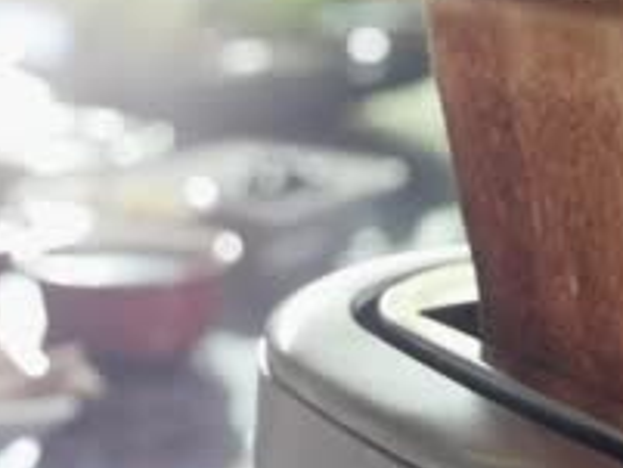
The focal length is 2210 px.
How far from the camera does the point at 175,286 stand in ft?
3.88

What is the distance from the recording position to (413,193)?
5.36 feet

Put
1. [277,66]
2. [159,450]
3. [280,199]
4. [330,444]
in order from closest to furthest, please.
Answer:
1. [330,444]
2. [159,450]
3. [280,199]
4. [277,66]

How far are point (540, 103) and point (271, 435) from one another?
0.11 m

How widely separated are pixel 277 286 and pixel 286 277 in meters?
0.02

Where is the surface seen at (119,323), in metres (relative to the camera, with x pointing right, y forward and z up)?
(-0.10, 1.18, -0.05)

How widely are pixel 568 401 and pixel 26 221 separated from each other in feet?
2.94

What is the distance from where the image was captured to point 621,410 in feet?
1.74

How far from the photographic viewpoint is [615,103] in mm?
523

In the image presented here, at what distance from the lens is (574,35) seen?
1.74ft

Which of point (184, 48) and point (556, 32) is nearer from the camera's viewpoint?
point (556, 32)

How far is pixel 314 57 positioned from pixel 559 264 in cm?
133

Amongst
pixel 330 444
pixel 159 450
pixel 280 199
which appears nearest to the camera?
pixel 330 444

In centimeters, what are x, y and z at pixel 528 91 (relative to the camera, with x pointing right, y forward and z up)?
(5, 56, 4)

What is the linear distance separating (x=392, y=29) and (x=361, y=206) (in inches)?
23.7

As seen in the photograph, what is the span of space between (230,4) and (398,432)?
5.19 feet

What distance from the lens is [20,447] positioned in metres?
1.04

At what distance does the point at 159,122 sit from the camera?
188cm

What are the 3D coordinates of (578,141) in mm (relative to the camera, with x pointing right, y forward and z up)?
(66, 542, 23)

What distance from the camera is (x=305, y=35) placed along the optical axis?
2.05 metres

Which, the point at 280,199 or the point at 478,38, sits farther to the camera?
the point at 280,199

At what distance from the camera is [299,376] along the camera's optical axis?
542mm

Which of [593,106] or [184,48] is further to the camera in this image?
[184,48]
